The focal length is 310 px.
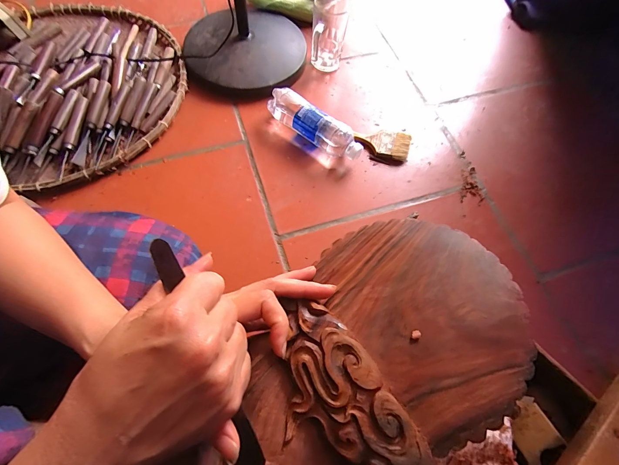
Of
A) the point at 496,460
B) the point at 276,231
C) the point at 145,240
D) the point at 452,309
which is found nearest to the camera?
the point at 452,309

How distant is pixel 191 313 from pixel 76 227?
28.0 cm

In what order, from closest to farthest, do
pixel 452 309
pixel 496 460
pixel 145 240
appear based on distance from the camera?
pixel 452 309, pixel 496 460, pixel 145 240

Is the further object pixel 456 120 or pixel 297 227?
pixel 456 120

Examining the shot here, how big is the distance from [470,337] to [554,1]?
1.121 m

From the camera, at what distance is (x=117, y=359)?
149 millimetres

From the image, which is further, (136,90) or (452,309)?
(136,90)

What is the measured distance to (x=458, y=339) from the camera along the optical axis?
22.3 cm

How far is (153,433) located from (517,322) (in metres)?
0.239

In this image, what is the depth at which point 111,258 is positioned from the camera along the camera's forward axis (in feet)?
1.097

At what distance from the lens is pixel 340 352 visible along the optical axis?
22.3 centimetres

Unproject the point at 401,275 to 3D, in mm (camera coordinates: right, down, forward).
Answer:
(77, 36, 257)

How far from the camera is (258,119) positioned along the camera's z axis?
64.5 centimetres

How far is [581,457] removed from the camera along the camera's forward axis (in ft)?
0.943

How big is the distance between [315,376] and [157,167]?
52.1 cm

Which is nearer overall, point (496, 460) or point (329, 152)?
point (496, 460)

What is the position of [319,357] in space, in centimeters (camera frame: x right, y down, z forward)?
(0.8, 9.1, 22.5)

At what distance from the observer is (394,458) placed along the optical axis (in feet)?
0.632

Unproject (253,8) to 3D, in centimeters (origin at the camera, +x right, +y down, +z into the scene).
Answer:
(-13.3, -53.4, 73.5)

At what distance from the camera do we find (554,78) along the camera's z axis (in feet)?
2.503

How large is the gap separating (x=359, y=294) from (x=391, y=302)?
0.027 metres

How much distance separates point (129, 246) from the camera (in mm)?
345

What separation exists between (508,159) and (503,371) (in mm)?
539
